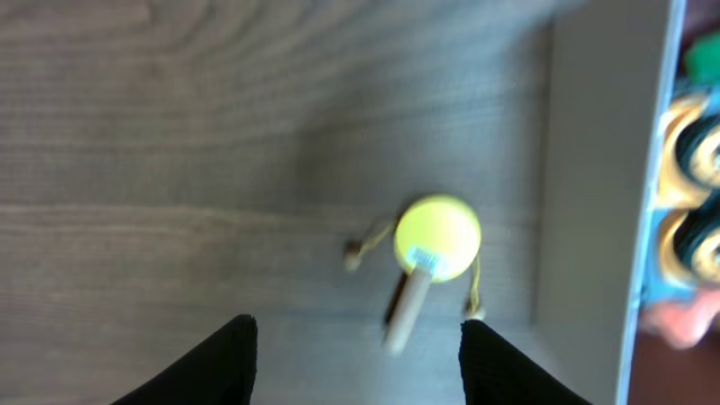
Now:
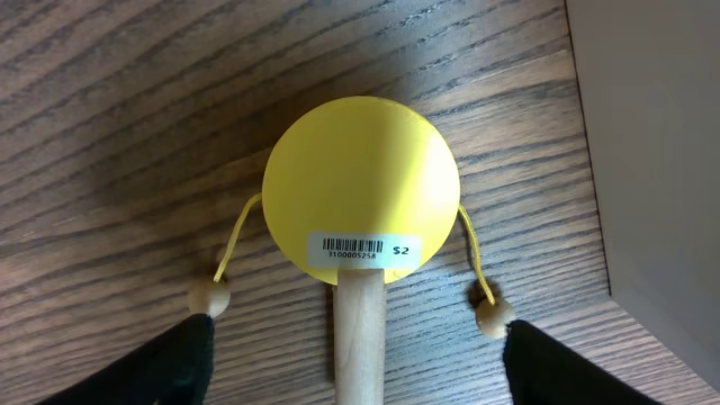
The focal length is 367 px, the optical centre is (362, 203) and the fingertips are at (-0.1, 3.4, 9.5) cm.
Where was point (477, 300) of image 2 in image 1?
[467, 307]
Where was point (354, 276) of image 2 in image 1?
[421, 271]
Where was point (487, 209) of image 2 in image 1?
[485, 268]
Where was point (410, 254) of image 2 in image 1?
[445, 272]
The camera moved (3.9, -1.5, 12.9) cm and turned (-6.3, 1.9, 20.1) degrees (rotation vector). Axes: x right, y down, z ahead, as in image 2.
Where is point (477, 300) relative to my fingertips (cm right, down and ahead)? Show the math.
In image 1: (467, 307)
Lens distortion: small
Corrected for the turn = (467, 307) rotated by (6.3, -1.9, -20.1) degrees = (474, 226)
Parallax in y = 226 - 300 = -74 px
Pixels from centre = 226 - 203 = 23 px
Depth = (focal length * move down - pixels from centre * move ahead) / parallax = (367 * (-1.5) - 23 * 12.9) / (-74) = (-550.5 - 296.7) / (-74) = -847.2 / (-74) = 11.4 cm
Right of the camera = (x - centre x) * depth / focal length = (477 - 362) * 11.4 / 367 = 3.6 cm
Down from the camera = (y - centre y) * depth / focal length = (300 - 203) * 11.4 / 367 = 3.0 cm
Offset = (right, down, depth) - fingertips = (3.6, 3.0, 11.4) - (-0.1, 3.4, 9.5) = (3.7, -0.4, 1.9) cm
Between the fingers? no
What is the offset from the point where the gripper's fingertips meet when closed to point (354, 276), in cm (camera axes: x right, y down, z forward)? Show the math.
In image 1: (421, 271)
Lens distortion: small
Corrected for the turn = (421, 271) rotated by (6.3, -1.9, -20.1) degrees = (421, 209)
Parallax in x = 421 - 354 = 67 px
Pixels from centre = 421 - 362 = 59 px
Depth = (focal length * move right - pixels from centre * move ahead) / parallax = (367 * 3.9 - 59 * 12.9) / 67 = (1431.3 - 761.1) / 67 = 670.2 / 67 = 10.0 cm
Right of the camera = (x - centre x) * depth / focal length = (354 - 362) * 10.0 / 367 = -0.2 cm
Down from the camera = (y - centre y) * depth / focal length = (276 - 203) * 10.0 / 367 = 2.0 cm
Offset = (right, down, depth) - fingertips = (-0.2, 2.0, 10.0) - (-0.1, 3.4, 9.5) = (-0.1, -1.4, 0.5) cm
Between the fingers? maybe
